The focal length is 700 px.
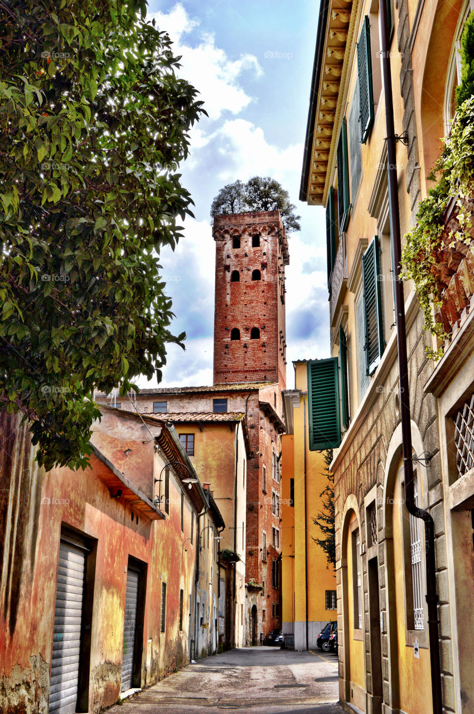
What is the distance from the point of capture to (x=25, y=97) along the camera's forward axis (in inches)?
163

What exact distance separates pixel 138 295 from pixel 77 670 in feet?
21.1

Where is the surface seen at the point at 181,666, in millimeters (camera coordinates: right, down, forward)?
(-1596, 8893, 20016)

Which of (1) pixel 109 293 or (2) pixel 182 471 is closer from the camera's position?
(1) pixel 109 293

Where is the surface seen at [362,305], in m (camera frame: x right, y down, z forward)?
(1.76, -0.72, 9.77)

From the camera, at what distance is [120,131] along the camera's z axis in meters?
6.17

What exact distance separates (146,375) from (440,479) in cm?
273

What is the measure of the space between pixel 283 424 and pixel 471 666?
4821 centimetres

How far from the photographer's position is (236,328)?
57.8m

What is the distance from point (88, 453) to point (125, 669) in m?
7.89

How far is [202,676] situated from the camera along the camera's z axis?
690 inches

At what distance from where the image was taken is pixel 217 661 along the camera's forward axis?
78.6 ft

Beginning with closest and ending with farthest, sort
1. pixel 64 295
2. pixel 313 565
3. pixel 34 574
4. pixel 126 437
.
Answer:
pixel 64 295 → pixel 34 574 → pixel 126 437 → pixel 313 565

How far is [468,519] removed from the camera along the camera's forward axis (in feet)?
16.2

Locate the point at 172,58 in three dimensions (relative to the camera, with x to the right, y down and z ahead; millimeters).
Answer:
(-625, -2873, 6695)

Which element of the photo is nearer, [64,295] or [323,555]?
[64,295]

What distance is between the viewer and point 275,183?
67.1 meters

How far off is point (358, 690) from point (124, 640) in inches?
185

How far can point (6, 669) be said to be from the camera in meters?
6.61

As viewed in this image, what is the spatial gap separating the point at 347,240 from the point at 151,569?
848cm

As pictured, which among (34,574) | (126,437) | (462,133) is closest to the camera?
(462,133)

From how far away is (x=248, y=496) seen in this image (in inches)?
1759

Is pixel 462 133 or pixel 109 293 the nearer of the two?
pixel 462 133
